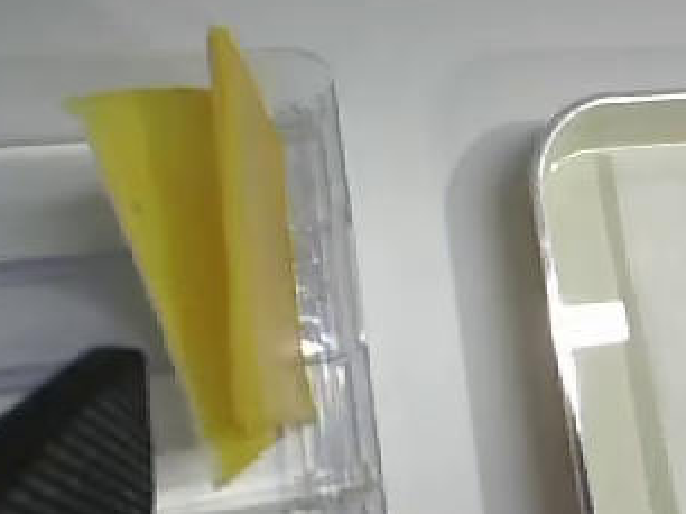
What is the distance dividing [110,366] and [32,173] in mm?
210

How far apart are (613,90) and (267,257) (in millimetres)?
141

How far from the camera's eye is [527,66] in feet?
1.113

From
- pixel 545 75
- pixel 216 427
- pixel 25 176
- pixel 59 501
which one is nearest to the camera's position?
pixel 59 501

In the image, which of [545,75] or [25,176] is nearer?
[25,176]

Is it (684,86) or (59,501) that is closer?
(59,501)

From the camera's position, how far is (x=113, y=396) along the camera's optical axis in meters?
0.109

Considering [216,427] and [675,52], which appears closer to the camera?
[216,427]

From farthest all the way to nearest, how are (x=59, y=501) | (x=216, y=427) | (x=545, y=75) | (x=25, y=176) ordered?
1. (x=545, y=75)
2. (x=25, y=176)
3. (x=216, y=427)
4. (x=59, y=501)

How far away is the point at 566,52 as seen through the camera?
34.2cm

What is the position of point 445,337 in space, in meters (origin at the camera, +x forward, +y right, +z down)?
(0.318, 0.030, 0.023)

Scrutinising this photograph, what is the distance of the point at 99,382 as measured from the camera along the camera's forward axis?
0.356 feet

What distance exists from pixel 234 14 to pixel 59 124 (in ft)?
0.197

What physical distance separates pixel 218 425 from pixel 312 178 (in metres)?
0.103

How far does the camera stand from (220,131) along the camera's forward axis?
0.799 feet

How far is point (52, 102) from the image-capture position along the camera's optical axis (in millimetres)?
316

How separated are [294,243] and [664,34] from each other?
5.64 inches

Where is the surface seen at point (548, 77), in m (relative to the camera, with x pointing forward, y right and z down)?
(0.340, 0.065, -0.057)

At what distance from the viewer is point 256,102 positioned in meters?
0.270

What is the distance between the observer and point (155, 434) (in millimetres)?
301

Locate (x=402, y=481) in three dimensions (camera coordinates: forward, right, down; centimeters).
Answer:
(31.0, 1.7, 6.2)

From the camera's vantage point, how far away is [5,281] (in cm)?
30.3

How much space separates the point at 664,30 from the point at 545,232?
0.308 ft
